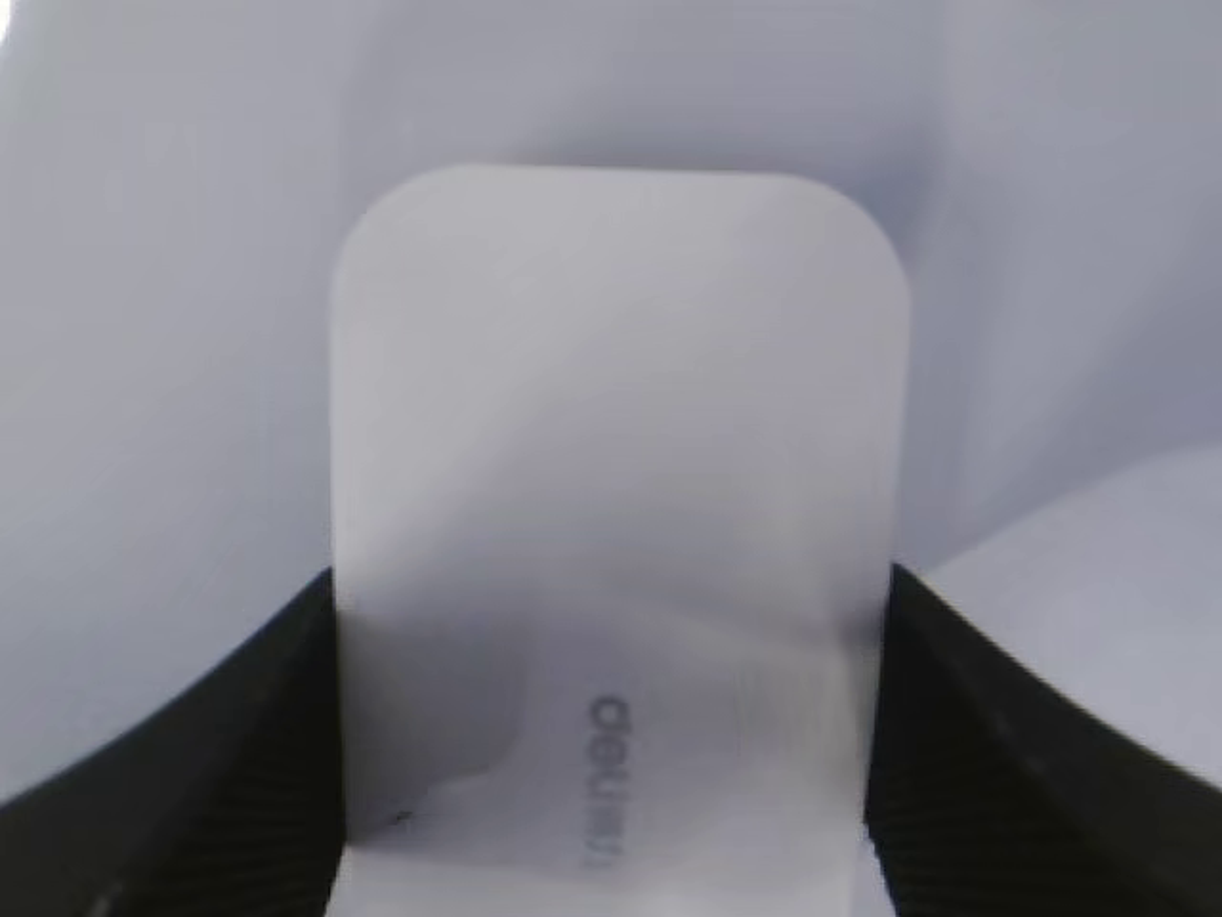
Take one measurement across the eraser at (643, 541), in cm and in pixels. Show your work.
Actual span: about 5.9 cm
Edges: (333, 541), (890, 541)
Apparent span = 890 - 333 = 557 px
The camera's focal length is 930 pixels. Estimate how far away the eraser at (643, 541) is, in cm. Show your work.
Depth = focal length * actual span / apparent span = 930 * 5.9 / 557 = 9.9 cm
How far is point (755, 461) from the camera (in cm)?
9.6
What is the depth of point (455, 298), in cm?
9.4
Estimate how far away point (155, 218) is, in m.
0.13
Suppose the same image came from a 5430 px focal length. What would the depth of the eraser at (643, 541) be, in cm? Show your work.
Depth = focal length * actual span / apparent span = 5430 * 5.9 / 557 = 57.5 cm
